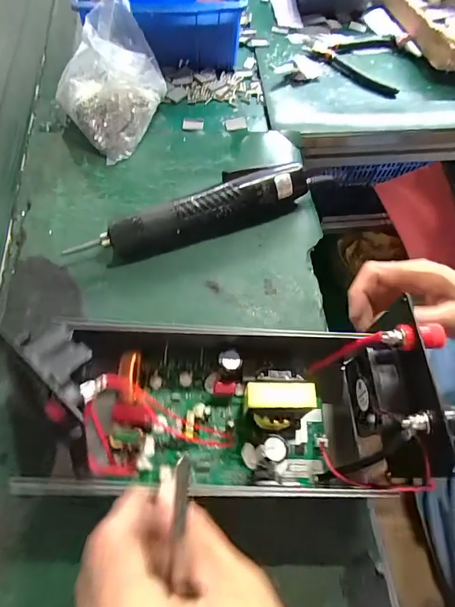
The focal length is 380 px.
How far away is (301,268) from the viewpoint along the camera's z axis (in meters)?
0.369

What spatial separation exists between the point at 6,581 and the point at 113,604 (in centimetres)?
16.6

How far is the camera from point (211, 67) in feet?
1.571

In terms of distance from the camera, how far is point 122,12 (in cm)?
37.9

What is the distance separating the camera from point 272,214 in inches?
14.83

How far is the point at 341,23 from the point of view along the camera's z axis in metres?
0.528

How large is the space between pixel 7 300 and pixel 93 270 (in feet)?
0.241

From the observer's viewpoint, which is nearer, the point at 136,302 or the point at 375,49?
the point at 136,302

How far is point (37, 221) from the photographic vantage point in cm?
36.7

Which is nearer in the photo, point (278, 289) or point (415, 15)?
point (278, 289)

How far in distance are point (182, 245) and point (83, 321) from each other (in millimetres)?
131

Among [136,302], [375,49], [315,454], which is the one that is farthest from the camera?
[375,49]

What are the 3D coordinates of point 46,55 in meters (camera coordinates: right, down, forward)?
(-0.233, -0.323, 0.469)

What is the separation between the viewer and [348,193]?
3.621 feet

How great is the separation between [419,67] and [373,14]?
4.68 inches

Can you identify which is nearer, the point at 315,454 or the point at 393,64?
the point at 315,454

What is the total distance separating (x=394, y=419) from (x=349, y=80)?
1.458 ft

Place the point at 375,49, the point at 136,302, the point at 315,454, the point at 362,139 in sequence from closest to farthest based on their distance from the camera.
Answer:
the point at 315,454, the point at 136,302, the point at 362,139, the point at 375,49

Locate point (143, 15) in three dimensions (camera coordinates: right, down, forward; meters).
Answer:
(-0.094, -0.324, 0.399)

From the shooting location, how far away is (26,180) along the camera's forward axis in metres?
0.389

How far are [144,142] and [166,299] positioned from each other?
7.79 inches

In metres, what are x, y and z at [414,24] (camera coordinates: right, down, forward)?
(0.250, -0.377, 0.473)

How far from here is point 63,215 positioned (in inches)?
14.61
